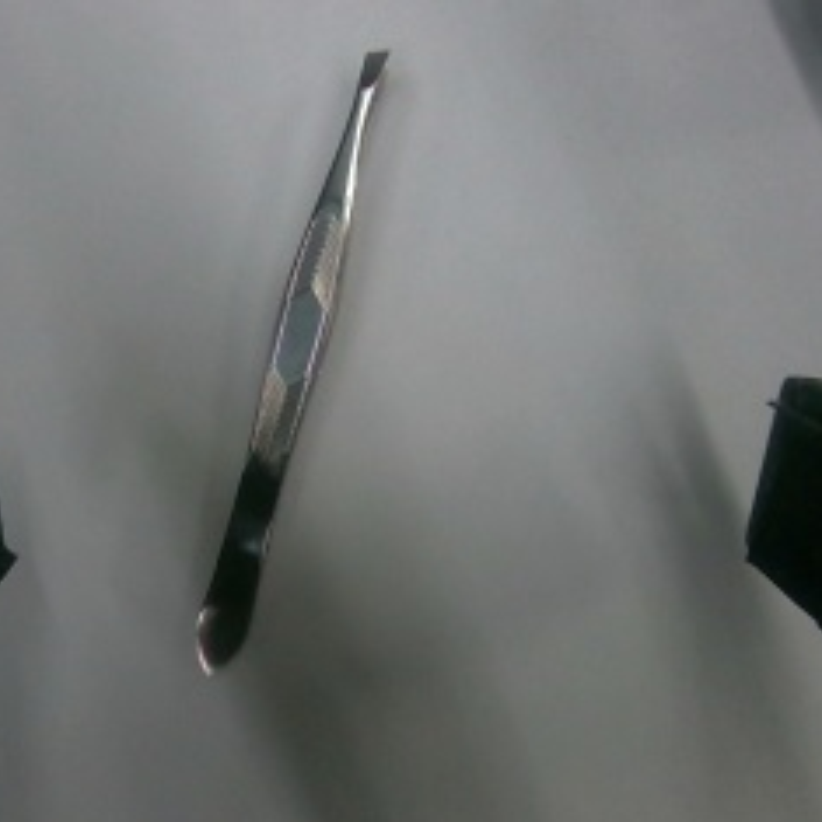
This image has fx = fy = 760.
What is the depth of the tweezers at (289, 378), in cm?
10.9
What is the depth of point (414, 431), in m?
0.108
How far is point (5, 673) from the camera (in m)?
0.110
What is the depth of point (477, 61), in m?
0.110
